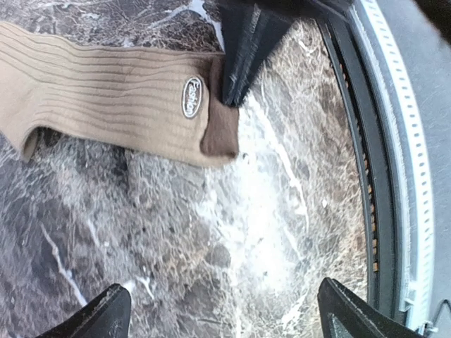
Depth to the oval badge, please.
Answer: 6.1 inches.
Not the length, the width: how wide is the oval badge?
Answer: 0.5 inches.
What distance separates the oval badge located at [192, 100] from the tan sock located at [148, 100]?
Answer: 1.1 inches.
